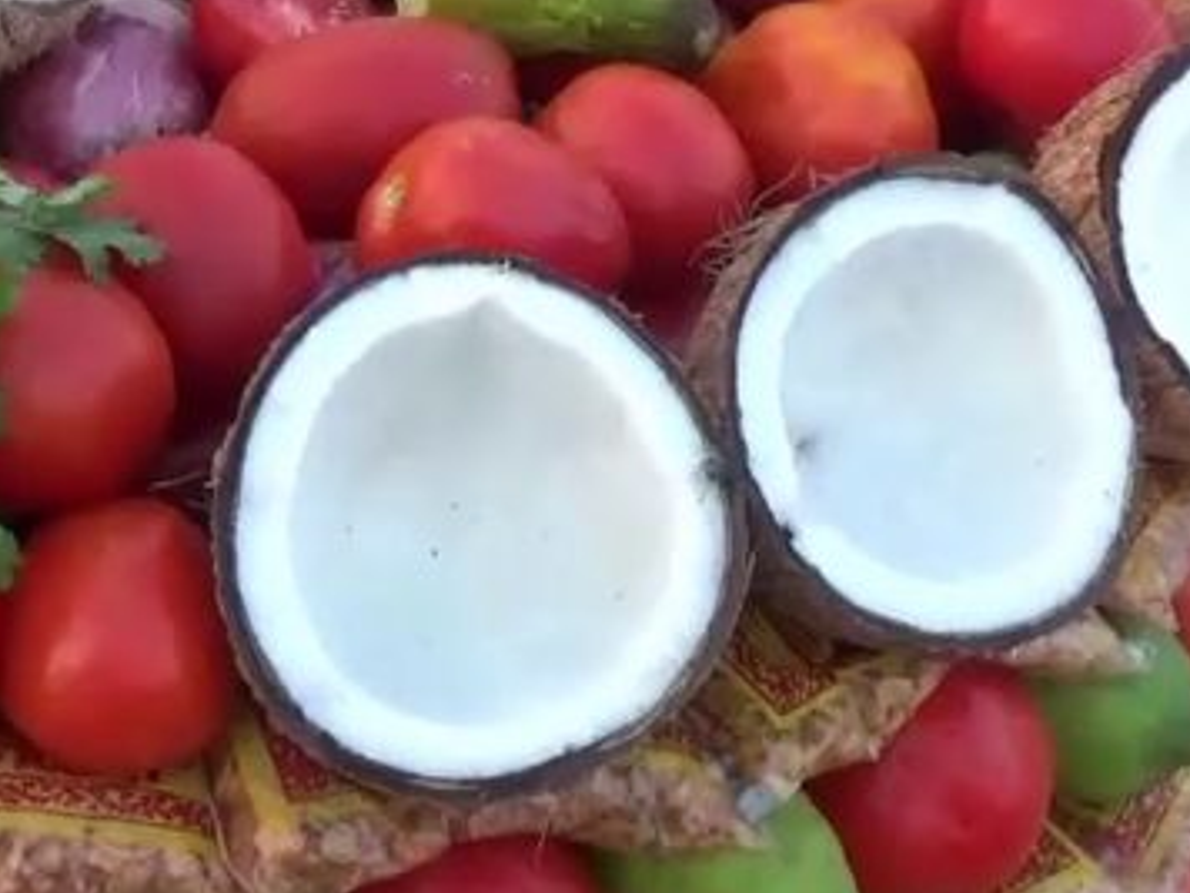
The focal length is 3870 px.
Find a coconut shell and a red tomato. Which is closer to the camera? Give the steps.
Coconut shell: pixel (366, 764), depth ≈ 82.4 cm
Red tomato: pixel (359, 105), depth ≈ 92.2 cm
Depths: 82.4 < 92.2
Answer: coconut shell
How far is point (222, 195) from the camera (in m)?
0.88
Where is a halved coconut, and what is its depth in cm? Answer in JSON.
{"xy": [469, 533], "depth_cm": 87.4}
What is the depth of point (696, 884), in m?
0.87
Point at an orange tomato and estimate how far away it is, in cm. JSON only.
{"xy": [820, 95], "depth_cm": 95.5}
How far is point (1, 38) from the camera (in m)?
0.94
